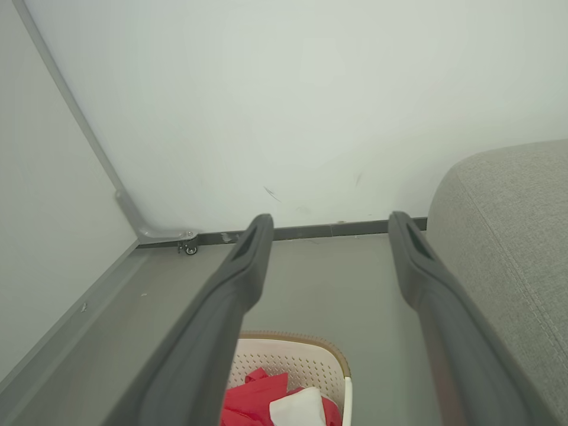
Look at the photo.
Can you measure point column 1, row 351 to point column 371, row 164? (in millimetres) A rough figure will do. Answer: 957
Given point column 79, row 112 and point column 341, row 371, return the one farther from the camera. Answer: point column 79, row 112
How much distance separates the camera from point column 450, row 370? (in millimetres) A rough figure will do. Answer: 59
Depth reading at point column 261, row 119? (in millimetres) A rough figure will do. Answer: 786
